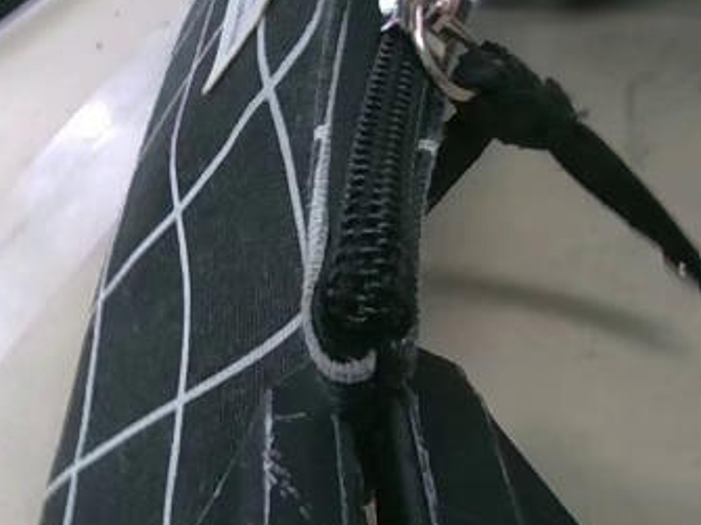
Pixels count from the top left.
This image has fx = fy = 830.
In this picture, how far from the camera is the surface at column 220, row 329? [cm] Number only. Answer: 13.4
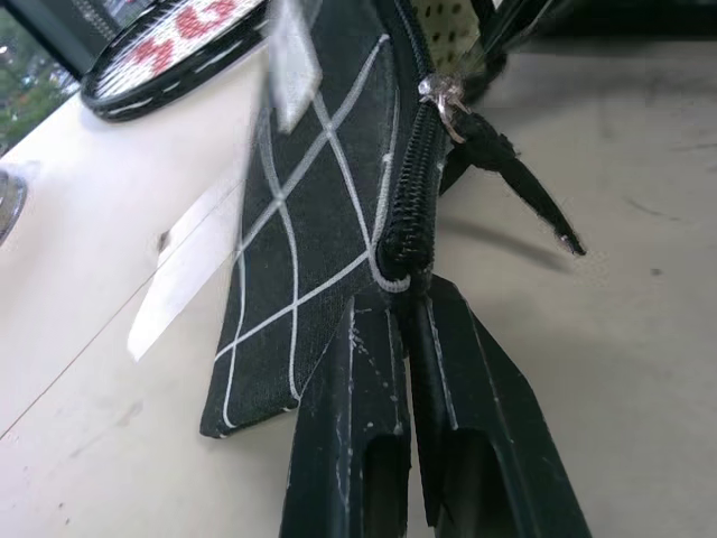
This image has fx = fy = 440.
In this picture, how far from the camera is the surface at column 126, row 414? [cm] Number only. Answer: 17.0
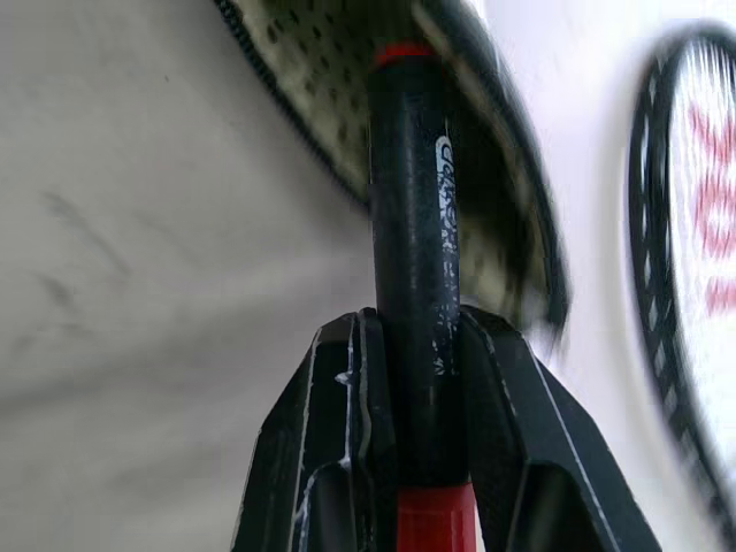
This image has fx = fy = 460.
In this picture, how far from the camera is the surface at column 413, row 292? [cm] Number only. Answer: 8.7
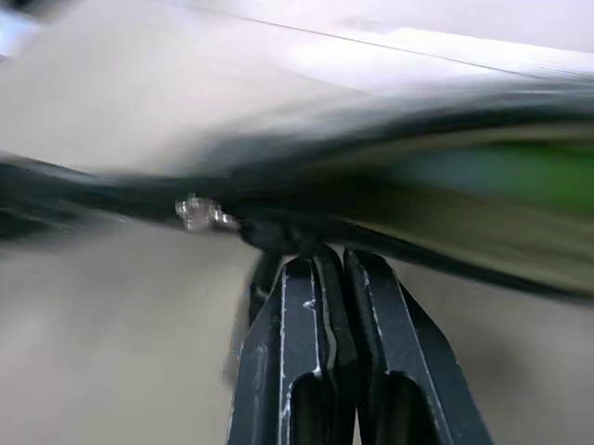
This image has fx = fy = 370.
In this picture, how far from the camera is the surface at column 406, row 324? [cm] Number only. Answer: 6.5
